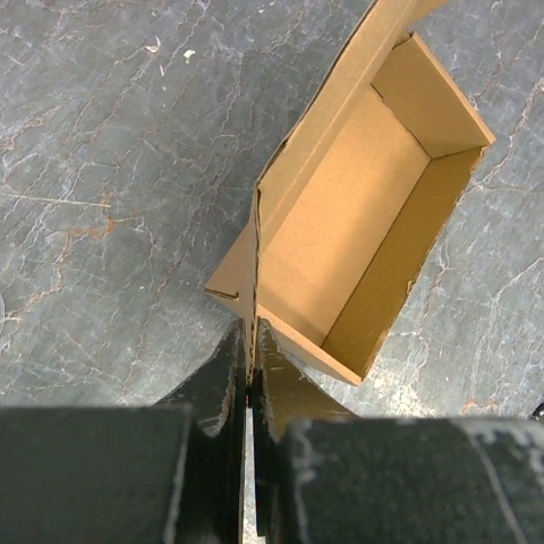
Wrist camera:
jaw tip to the box located at (360, 187) distance (cm)	18.3
